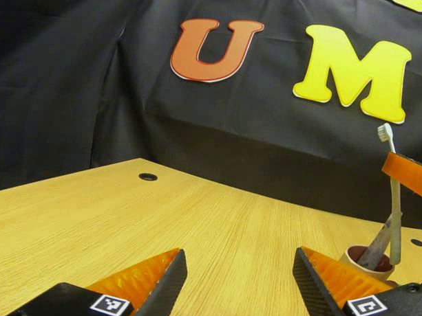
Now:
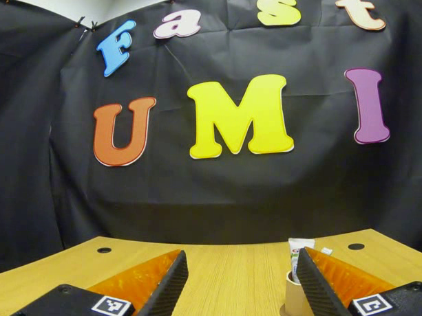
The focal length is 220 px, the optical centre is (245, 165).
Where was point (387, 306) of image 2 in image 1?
on the gripper
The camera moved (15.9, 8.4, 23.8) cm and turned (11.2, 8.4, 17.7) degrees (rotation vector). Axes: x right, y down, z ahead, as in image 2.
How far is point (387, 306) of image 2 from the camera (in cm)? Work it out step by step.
In image 1: it moves with the camera, so can't triangulate
Estimated depth ≈ 5.8 cm
